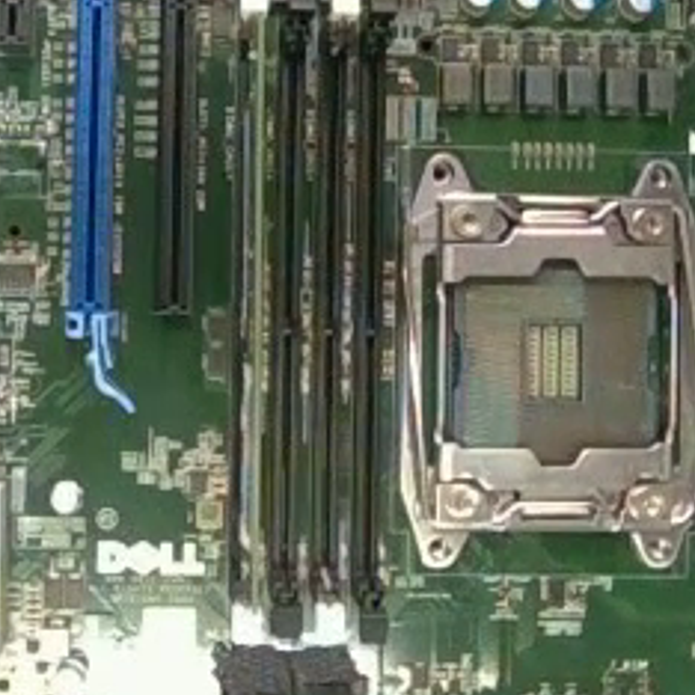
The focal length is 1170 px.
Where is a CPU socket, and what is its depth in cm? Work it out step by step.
Pixel: (559, 396)
Edge pixels: (561, 197), (561, 530)
Size in pixels = 530 - 197 = 333 px
True size ~ 8.3 cm
Depth = focal length * true size / size in pixels = 1170 * 8.3 / 333 = 29.2 cm
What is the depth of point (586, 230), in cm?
29.4
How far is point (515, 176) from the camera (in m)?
0.300
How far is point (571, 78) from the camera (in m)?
0.297
